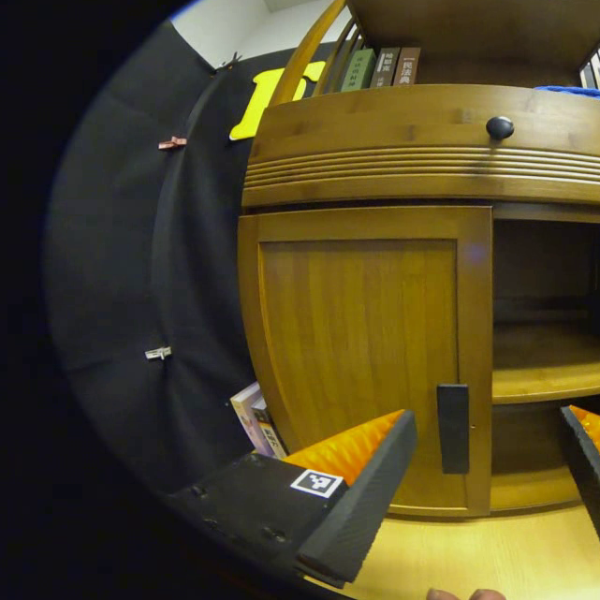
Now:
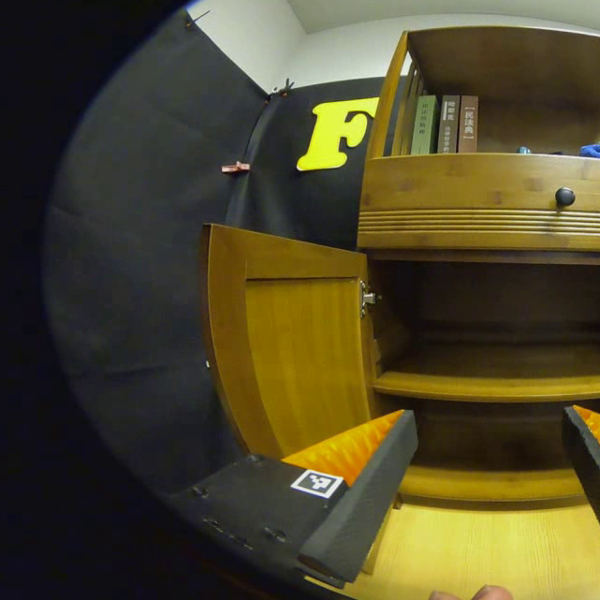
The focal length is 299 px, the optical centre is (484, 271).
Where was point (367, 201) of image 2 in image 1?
[256, 152]
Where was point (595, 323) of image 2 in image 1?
[552, 302]
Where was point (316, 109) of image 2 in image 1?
[257, 78]
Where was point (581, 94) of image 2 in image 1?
[541, 49]
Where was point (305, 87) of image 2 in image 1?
[251, 58]
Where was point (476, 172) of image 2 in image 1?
[387, 106]
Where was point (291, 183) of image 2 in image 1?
[223, 154]
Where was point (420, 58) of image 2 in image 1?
[361, 13]
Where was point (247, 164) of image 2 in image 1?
[184, 139]
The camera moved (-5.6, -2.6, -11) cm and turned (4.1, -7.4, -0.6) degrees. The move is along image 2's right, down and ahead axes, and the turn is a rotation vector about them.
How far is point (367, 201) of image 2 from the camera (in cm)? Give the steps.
Same point in image 1: (256, 152)
Lens distortion: too large to triangulate
Depth ≈ 40.0 cm
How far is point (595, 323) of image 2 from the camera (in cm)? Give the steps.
Same point in image 1: (552, 302)
Lens distortion: too large to triangulate
Depth ≈ 75.6 cm
